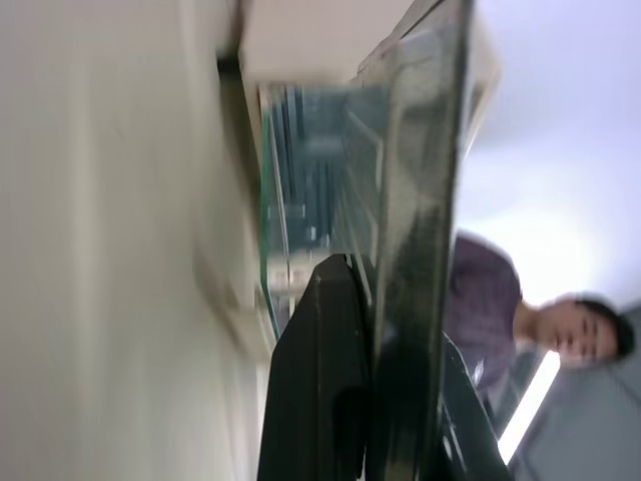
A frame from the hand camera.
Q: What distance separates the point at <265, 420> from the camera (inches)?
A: 2.3
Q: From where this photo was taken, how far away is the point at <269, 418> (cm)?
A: 5.9
